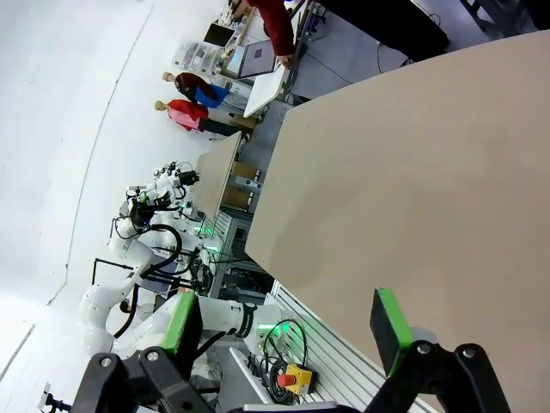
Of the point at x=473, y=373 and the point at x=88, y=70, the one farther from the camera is the point at x=88, y=70.
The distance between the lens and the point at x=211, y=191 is 2.35 m.
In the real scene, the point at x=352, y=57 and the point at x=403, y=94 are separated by 2.30 m, point to point.
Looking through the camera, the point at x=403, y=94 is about 0.60 m away.
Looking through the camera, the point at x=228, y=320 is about 0.99 m away.
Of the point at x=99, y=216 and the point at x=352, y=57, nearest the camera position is the point at x=352, y=57.
